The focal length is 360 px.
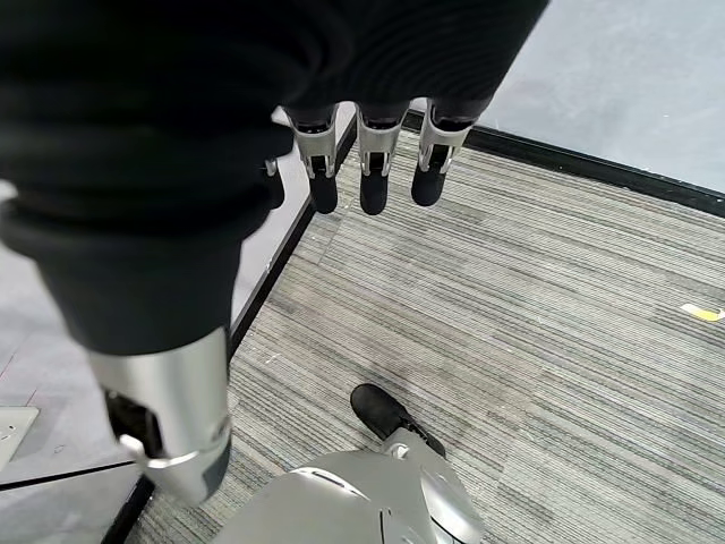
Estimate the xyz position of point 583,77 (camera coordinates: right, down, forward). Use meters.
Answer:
(0.382, -0.342, 0.572)

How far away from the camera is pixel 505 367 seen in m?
0.629

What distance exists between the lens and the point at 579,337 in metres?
0.614

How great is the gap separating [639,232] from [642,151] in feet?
0.467

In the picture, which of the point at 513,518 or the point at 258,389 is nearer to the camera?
the point at 513,518

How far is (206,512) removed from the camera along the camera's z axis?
0.692 m

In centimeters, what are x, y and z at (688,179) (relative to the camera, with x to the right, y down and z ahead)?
(61.0, -19.8, 63.2)

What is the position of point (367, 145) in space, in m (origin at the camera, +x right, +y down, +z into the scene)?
(0.009, -0.058, 0.142)

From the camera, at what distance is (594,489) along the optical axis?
0.553 meters

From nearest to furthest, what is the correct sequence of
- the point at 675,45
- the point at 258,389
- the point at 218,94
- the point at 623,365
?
the point at 218,94 < the point at 675,45 < the point at 623,365 < the point at 258,389

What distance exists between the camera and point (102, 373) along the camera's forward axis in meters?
0.082

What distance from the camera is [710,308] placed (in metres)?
0.574

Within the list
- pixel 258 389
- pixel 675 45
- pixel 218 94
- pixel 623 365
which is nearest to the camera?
pixel 218 94

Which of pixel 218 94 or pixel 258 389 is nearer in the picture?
pixel 218 94

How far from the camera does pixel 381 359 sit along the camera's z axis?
687 millimetres

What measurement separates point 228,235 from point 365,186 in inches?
3.68

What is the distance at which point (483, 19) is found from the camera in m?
0.065

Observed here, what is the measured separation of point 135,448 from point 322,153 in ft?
0.395

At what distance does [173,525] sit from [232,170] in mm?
856

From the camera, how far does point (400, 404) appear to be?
65.4 cm

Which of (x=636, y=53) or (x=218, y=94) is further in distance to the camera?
(x=636, y=53)

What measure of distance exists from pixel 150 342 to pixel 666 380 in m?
0.744

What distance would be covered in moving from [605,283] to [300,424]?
607mm
